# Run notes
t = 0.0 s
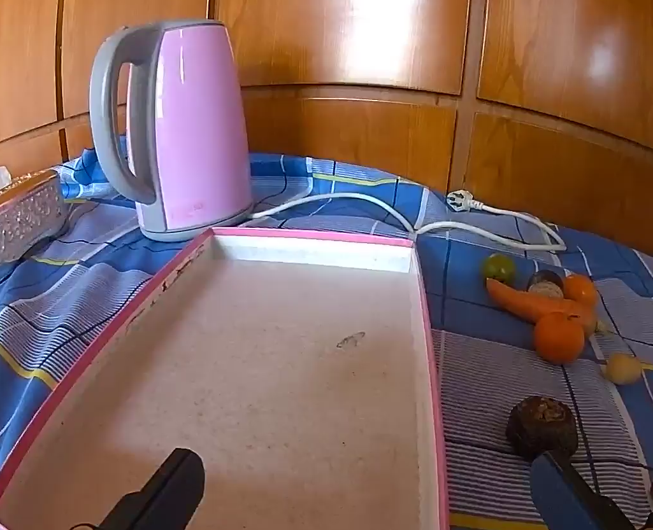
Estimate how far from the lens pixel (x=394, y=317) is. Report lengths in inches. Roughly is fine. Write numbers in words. eleven inches
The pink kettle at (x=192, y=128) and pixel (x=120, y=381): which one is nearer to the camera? pixel (x=120, y=381)
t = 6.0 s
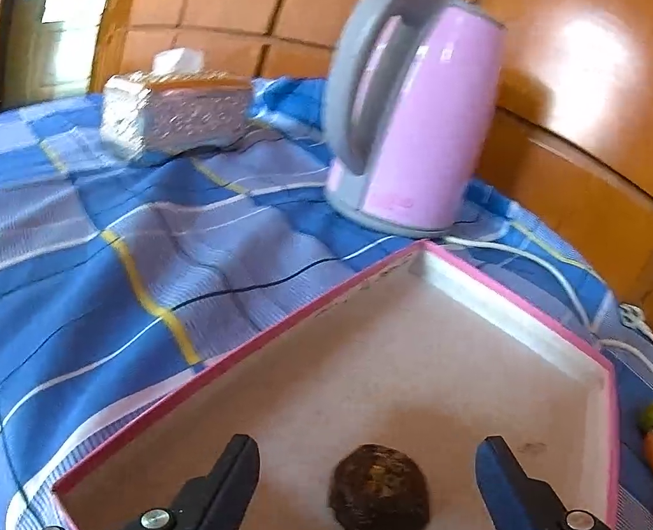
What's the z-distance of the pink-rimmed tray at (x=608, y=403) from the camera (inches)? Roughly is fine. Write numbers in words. eight inches
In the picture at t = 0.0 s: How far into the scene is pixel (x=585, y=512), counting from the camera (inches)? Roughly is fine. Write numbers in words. two inches
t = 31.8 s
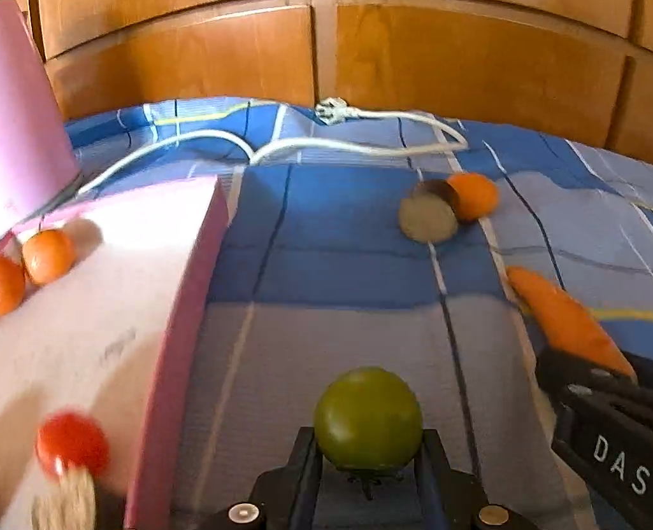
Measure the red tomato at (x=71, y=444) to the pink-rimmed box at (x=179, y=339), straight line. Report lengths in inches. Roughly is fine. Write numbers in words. two inches
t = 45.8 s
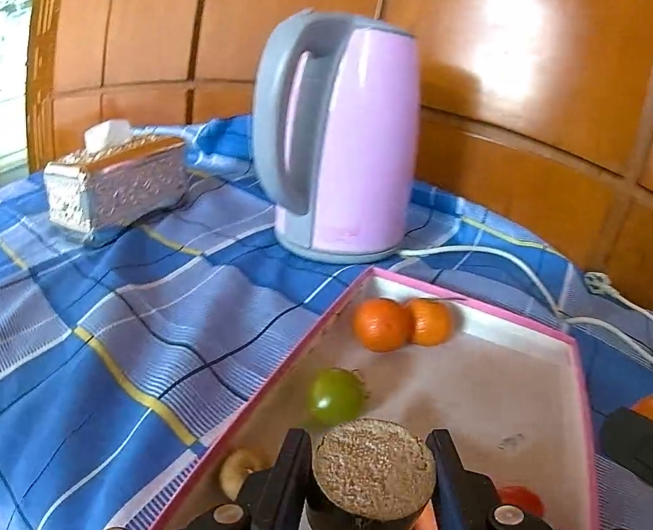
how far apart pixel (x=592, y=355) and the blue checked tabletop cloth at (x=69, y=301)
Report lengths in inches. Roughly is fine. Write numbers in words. nineteen inches
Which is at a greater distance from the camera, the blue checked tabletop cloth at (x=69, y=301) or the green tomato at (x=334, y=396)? the blue checked tabletop cloth
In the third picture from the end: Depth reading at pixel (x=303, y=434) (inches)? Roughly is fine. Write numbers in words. six inches
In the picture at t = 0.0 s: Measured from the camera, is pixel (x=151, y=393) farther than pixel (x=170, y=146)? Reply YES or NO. NO
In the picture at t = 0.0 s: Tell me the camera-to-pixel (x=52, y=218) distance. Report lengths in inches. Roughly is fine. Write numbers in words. eighteen inches
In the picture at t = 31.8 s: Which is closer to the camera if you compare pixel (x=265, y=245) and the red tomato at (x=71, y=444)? the red tomato at (x=71, y=444)
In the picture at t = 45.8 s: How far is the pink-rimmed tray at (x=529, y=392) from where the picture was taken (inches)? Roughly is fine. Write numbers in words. ten inches
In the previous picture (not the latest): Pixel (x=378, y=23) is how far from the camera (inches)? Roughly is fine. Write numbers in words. fifteen inches
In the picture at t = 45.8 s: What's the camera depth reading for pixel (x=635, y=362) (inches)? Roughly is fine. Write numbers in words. twelve inches
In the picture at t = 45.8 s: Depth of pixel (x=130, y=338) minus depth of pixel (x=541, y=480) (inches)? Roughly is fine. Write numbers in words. three inches
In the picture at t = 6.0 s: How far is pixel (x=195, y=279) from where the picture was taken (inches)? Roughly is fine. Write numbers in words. nine inches
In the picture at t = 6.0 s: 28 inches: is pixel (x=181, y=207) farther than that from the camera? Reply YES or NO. NO
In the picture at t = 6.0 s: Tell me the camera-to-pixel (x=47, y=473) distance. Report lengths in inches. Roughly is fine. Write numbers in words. four inches
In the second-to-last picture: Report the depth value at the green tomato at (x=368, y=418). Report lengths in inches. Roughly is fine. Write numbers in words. four inches
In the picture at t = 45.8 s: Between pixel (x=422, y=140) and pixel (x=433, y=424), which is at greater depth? pixel (x=422, y=140)
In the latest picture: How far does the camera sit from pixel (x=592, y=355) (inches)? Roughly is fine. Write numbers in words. twelve inches
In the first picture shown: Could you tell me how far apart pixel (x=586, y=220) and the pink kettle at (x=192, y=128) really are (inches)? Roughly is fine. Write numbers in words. twenty-two inches
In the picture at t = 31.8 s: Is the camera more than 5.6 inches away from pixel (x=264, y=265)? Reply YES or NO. YES
